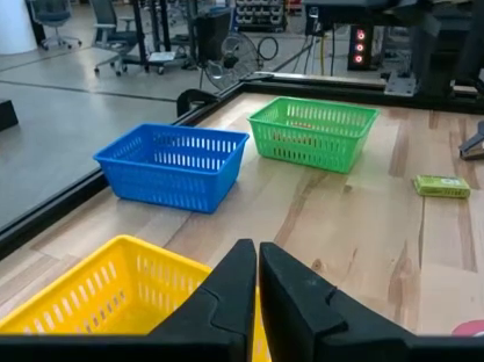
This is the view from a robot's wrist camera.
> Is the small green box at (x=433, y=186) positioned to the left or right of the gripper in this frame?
right
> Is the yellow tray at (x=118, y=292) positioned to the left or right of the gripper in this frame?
left
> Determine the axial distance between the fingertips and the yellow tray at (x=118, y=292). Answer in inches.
6.8
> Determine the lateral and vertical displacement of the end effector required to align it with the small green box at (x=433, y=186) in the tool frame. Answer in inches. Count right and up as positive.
(10.2, -4.0)
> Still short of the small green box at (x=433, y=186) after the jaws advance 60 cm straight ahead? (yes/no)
no
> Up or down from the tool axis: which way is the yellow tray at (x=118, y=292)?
down
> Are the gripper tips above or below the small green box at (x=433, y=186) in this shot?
below
